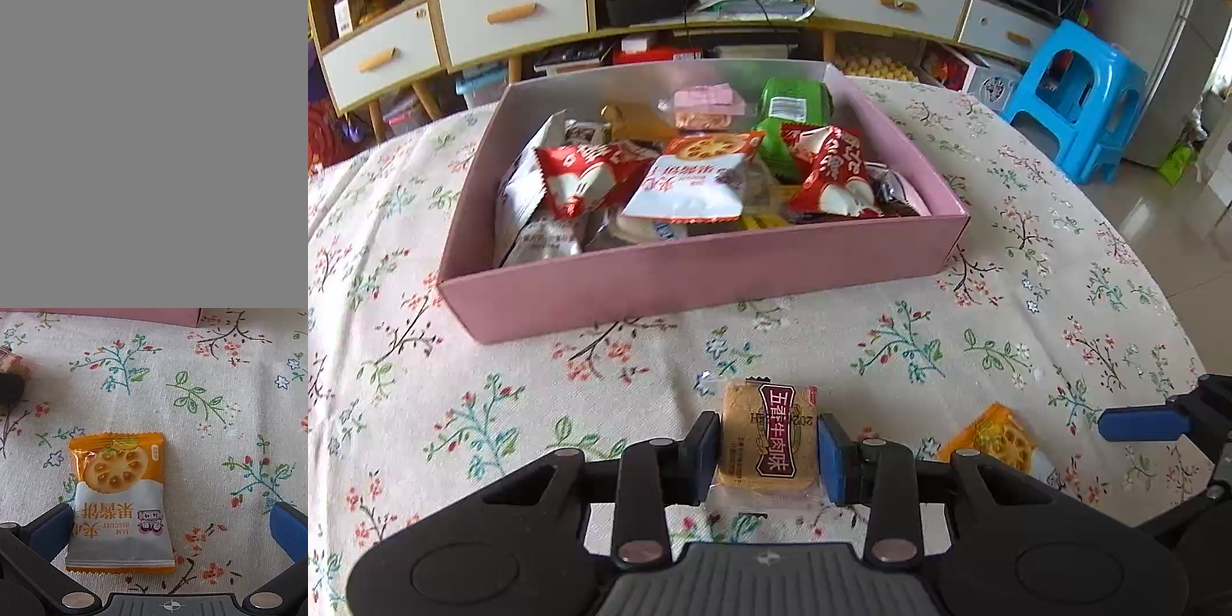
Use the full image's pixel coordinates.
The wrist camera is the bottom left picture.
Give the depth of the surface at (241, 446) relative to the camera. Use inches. Looks like 6.5in.
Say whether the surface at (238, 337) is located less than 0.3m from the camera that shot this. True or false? true
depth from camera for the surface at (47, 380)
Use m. 0.187m or so.
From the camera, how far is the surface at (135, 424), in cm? It's roughly 17.4cm from the lens.
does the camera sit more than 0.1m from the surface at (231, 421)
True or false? true
